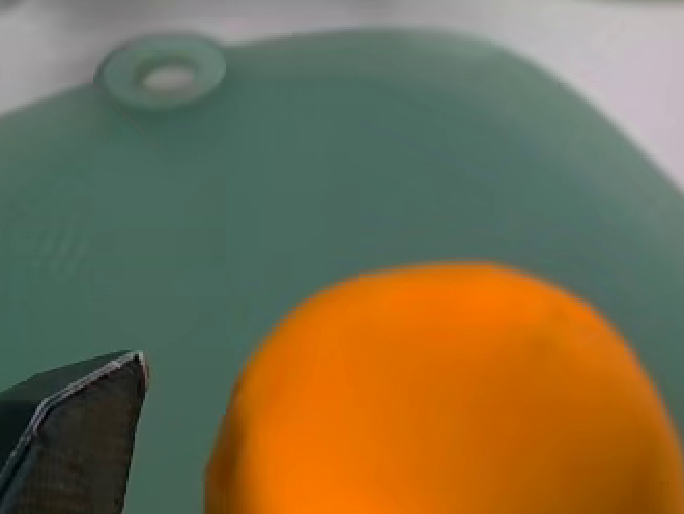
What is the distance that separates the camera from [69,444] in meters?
0.075

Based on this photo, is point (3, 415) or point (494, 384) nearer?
point (3, 415)

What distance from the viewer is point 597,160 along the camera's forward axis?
22.0cm

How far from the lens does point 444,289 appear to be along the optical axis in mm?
105

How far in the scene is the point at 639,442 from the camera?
0.315 ft

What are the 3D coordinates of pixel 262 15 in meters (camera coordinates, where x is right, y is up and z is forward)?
(-0.025, 0.076, 0.263)

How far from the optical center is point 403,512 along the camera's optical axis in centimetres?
8.7

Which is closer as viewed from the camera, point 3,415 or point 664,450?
point 3,415

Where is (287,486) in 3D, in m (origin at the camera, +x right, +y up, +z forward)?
(-0.006, -0.026, 0.090)

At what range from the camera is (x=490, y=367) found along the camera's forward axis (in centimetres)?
9.8

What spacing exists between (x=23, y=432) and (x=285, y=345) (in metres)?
0.040

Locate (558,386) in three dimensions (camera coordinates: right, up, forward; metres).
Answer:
(0.026, -0.016, 0.097)

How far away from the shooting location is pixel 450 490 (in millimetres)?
88

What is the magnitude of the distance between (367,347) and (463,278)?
0.017 metres

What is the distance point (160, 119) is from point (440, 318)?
0.147 m

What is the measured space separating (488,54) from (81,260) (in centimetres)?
13.3

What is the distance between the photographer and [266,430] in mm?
96

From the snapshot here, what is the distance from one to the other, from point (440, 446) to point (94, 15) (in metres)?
0.215

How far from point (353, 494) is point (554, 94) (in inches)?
6.91

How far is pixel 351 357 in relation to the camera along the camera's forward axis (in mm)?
99
